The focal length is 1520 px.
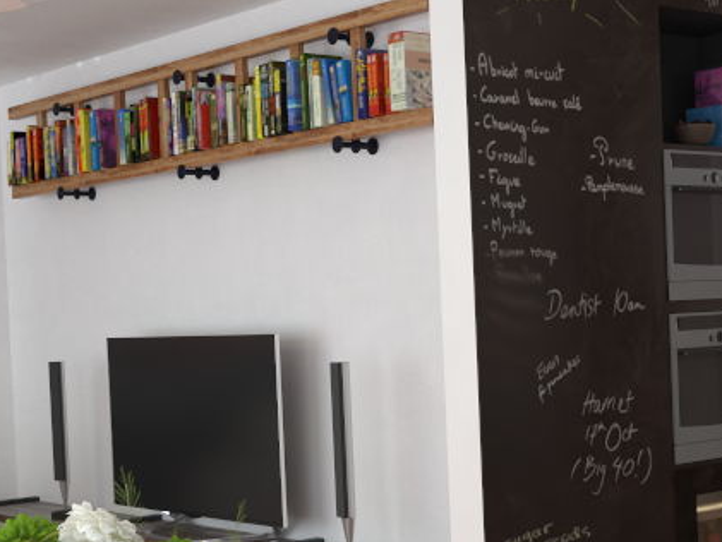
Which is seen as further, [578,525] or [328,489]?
[328,489]

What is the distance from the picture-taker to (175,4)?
576cm

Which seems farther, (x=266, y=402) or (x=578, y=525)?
(x=266, y=402)

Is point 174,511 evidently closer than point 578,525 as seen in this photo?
No

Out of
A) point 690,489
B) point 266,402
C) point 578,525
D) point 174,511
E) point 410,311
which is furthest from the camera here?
point 174,511

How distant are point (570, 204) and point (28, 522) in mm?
3092

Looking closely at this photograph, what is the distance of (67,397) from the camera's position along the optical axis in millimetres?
7145

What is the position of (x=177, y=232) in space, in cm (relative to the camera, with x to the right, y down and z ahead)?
(-75, -16, 635)

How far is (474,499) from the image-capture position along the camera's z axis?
4148 millimetres

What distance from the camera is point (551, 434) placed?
4.28 metres

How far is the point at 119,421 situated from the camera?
638 cm

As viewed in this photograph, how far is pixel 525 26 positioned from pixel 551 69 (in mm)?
149

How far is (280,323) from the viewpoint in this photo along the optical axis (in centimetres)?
579

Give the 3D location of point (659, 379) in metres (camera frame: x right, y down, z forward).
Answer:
(0.91, 0.33, 4.58)

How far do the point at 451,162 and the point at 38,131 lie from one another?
320cm

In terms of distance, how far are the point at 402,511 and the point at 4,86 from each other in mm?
3452

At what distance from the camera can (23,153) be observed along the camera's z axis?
7.04 meters

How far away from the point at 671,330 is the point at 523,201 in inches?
28.2

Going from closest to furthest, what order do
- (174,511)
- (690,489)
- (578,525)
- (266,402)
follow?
1. (578,525)
2. (690,489)
3. (266,402)
4. (174,511)

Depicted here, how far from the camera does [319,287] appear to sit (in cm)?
559

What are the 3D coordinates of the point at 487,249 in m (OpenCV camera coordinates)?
(0.35, -0.06, 4.16)

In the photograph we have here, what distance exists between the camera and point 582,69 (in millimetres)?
4424

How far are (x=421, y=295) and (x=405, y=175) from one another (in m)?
0.41
